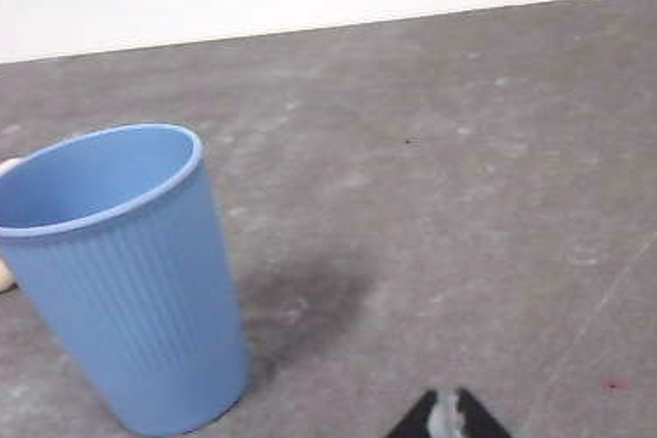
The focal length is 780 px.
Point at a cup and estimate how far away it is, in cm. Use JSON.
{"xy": [122, 280], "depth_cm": 27.0}
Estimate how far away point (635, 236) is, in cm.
38.5
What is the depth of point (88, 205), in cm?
32.4
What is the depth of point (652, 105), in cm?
50.6
